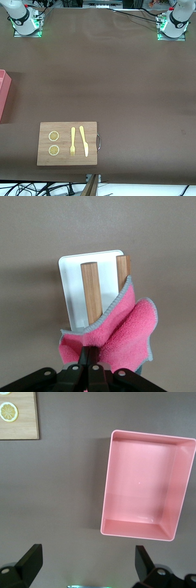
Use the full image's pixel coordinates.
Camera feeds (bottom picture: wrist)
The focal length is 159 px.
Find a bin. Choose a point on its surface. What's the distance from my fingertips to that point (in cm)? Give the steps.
Where the fingertips would meet: at (90, 548), depth ≈ 16.4 cm
Bin: at (181, 490), depth ≈ 48.5 cm
Ahead = object depth − fingertip depth = 48.5 − 16.4 = 32.1 cm
Right of the fingertips ≈ 26.2 cm
Down from the fingertips ≈ -6.1 cm
Straight-line distance = √(ahead² + right² + down²) = √(32.1² + 26.2² + (-6.1)²) = 41.9 cm
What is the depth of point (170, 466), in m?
0.552
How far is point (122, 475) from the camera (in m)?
0.564
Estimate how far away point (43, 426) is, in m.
0.529
